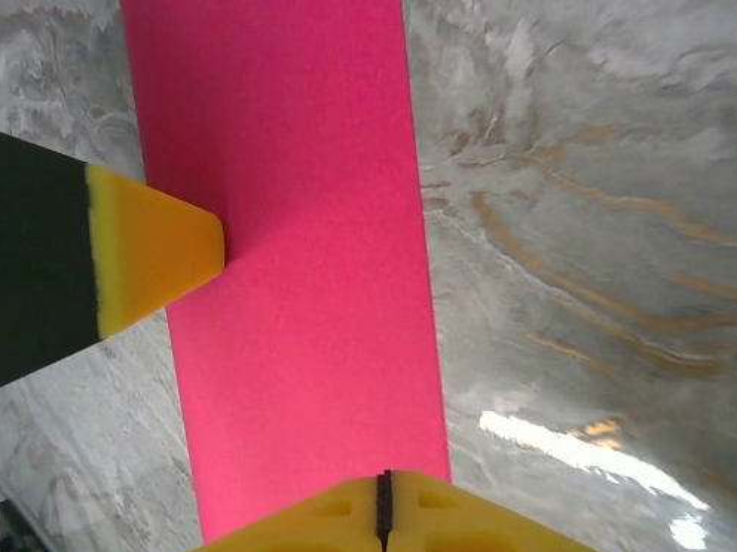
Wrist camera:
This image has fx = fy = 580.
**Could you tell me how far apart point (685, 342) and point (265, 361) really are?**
The distance separating point (685, 342) and point (265, 361) is roughly 11.7 cm.

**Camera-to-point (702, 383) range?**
In this image, the depth of point (702, 383) is roughly 9.0 cm.

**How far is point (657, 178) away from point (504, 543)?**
The vector from point (657, 178) to point (504, 543) has a length of 6.0 cm.

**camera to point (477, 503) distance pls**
The camera depth at point (477, 503) is 7.8 cm.

